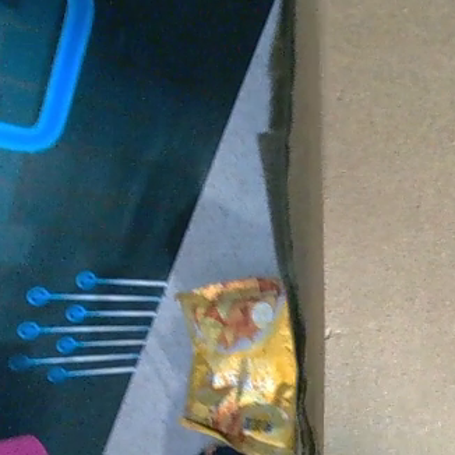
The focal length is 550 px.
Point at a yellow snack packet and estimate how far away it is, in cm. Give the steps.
Location: (243, 374)
Edges: (235, 281), (241, 451)
Size in the image = √((241 - 235)² + (451 - 281)²) = 170 px
Physical size ≈ 14.0 cm
Depth = focal length × physical size / size in the image = 550 × 14.0 / 170 = 45.3 cm
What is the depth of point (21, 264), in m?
0.449
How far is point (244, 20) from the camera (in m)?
0.452
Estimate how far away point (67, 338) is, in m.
0.519
